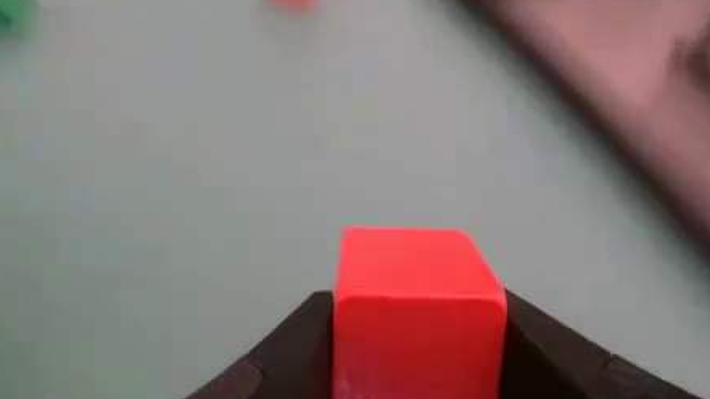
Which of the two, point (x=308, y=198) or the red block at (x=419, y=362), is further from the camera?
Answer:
Point (x=308, y=198) is further.
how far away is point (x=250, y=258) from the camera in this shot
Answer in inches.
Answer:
The depth is 7.4 inches.
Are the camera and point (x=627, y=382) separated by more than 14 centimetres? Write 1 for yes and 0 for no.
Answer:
0
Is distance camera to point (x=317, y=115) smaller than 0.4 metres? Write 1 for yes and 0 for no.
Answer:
1
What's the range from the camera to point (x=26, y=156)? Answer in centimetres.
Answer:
It's roughly 19.2 centimetres from the lens.
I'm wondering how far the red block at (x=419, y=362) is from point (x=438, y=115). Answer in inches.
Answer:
Just about 7.5 inches.
